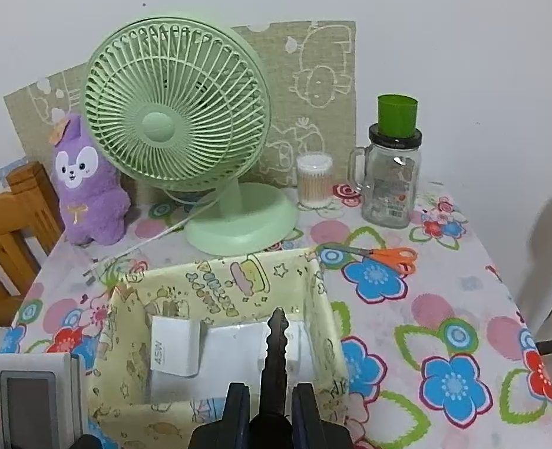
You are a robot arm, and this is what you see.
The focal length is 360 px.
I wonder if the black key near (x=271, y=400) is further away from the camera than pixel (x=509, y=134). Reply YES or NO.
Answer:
NO
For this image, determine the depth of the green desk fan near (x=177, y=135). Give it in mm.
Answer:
About 354 millimeters
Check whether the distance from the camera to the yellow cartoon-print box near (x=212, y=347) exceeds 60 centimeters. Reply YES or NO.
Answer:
NO
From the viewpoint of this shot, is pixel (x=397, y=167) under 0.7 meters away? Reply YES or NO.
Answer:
YES
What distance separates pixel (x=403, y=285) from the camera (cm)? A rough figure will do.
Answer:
About 42 centimeters
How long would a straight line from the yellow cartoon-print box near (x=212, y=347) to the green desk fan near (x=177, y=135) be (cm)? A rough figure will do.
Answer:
About 22 centimeters
